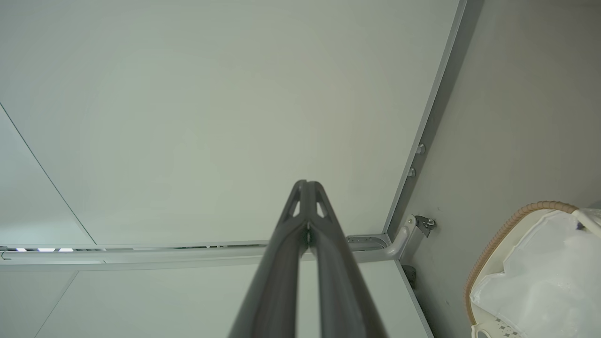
What's the depth to the spot at pixel <149, 181>?
730 mm

What's the depth to the spot at pixel <485, 190>?
546 mm

Find the distance between the spot at pixel <91, 138> and the camera.
629 mm

Compute the depth of the spot at pixel <116, 132> in camera coordinates.
626 mm

Find the depth of the spot at pixel <339, 162>.
749 mm

What distance separates the spot at pixel <263, 236> from the camera?
913 mm

